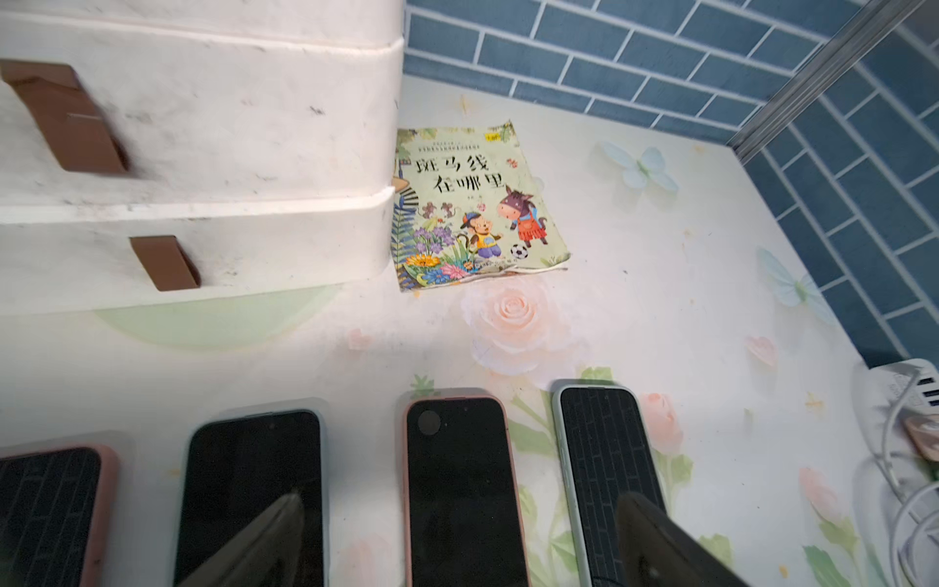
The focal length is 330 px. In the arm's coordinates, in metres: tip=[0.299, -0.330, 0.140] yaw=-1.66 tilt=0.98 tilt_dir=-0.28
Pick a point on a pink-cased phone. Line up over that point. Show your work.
Pink-cased phone: pixel (477, 396)
Going straight down, the gripper lands at: (403, 501)
Offset right in the image ≈ 0.048 m
Offset up in the image ≈ 0.062 m
Image right, in the arm's axes = (cos(yaw), sin(yaw)) = (cos(-1.66), sin(-1.66)) = (-0.089, -0.996)
Image up, in the arm's axes = (-sin(yaw), cos(yaw)) = (0.996, -0.089)
Move = offset right × image right + offset up × image up = 0.048 × (-0.089, -0.996) + 0.062 × (0.996, -0.089) = (0.057, -0.053) m
New position = tip + move = (0.299, -0.330) + (0.057, -0.053) = (0.356, -0.383) m
Length of the move = √(0.057² + (-0.053)²) = 0.078 m
Lined up before moving (within 0.02 m)? 0.078 ≥ 0.02, so no
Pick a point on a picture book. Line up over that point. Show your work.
Picture book: pixel (474, 227)
Going straight down, the gripper lands at: (403, 501)
Offset right in the image ≈ 0.051 m
Offset up in the image ≈ 0.216 m
Image right, in the arm's axes = (cos(yaw), sin(yaw)) = (cos(-1.66), sin(-1.66)) = (-0.089, -0.996)
Image up, in the arm's axes = (-sin(yaw), cos(yaw)) = (0.996, -0.089)
Move = offset right × image right + offset up × image up = 0.051 × (-0.089, -0.996) + 0.216 × (0.996, -0.089) = (0.211, -0.070) m
New position = tip + move = (0.299, -0.330) + (0.211, -0.070) = (0.510, -0.400) m
Length of the move = √(0.211² + (-0.070)²) = 0.222 m
Lined up before moving (within 0.02 m)? 0.222 ≥ 0.02, so no
